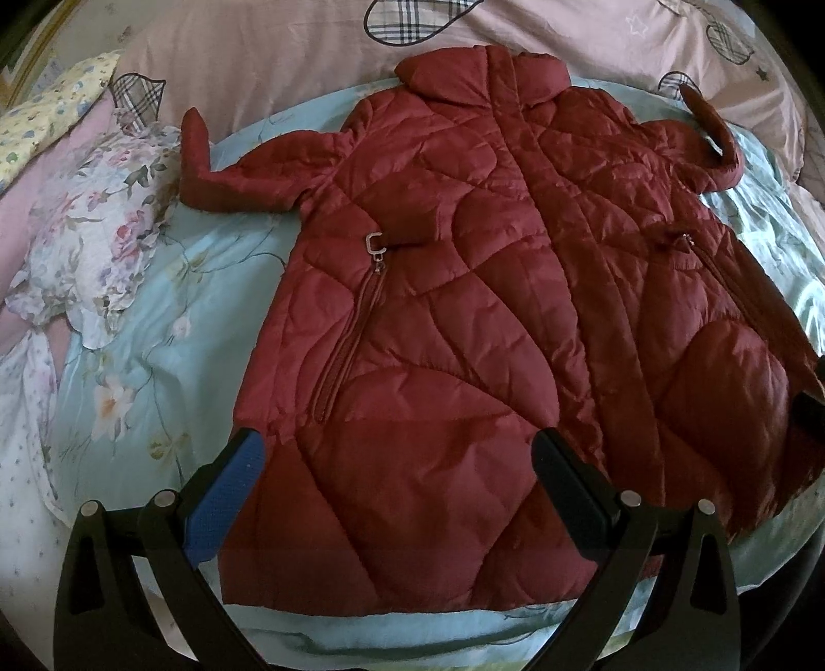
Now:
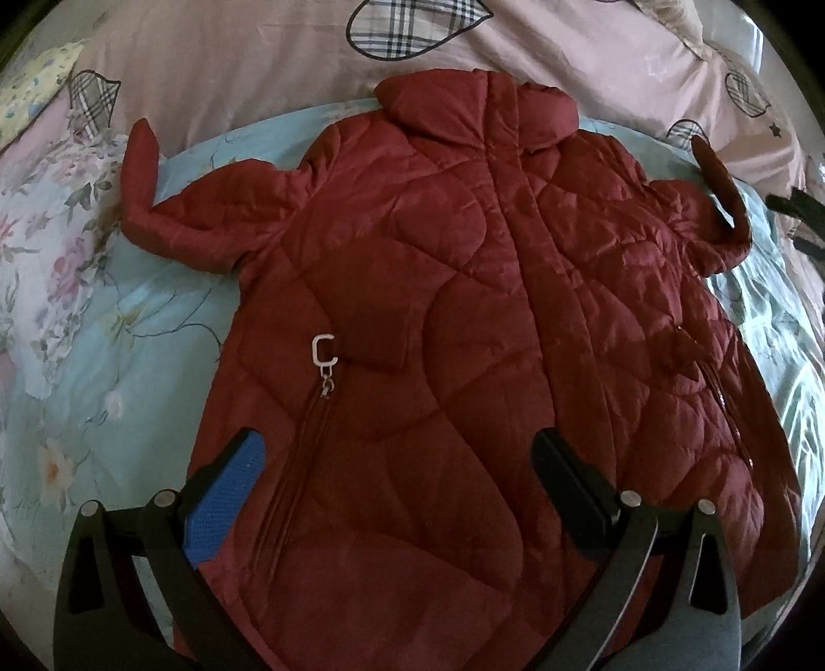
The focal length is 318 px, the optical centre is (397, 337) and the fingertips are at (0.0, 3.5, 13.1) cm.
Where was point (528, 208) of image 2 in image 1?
[531, 145]
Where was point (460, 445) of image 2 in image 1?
[489, 296]
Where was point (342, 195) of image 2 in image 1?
[379, 145]
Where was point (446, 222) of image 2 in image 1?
[463, 156]
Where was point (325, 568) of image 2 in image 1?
[377, 400]
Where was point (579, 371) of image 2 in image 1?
[582, 248]
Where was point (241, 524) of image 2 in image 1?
[301, 377]
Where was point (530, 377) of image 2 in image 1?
[541, 251]
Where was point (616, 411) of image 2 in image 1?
[620, 275]
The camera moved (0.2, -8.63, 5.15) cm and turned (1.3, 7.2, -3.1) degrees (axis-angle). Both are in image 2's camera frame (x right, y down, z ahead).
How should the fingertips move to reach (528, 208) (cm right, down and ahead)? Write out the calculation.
Match in image 1: (531, 145)
Lens distortion: too large to triangulate
Depth by eye: about 28.1 cm
Right of the camera: about 13.1 cm
Down from the camera: about -12.9 cm
Offset = (right, down, depth) - fingertips = (13.1, -12.9, 28.1) - (0.0, 3.5, 13.1) = (13.1, -16.4, 15.0) cm
Would the fingertips close on that exact spot? no
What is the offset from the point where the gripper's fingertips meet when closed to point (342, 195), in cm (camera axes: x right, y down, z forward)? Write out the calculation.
Match in image 1: (379, 145)
Lens distortion: too large to triangulate
Depth by eye: about 26.9 cm
Right of the camera: about -5.1 cm
Down from the camera: about -13.0 cm
Offset = (right, down, depth) - fingertips = (-5.1, -13.0, 26.9) - (0.0, 3.5, 13.1) = (-5.1, -16.5, 13.8) cm
Would the fingertips close on that exact spot? no
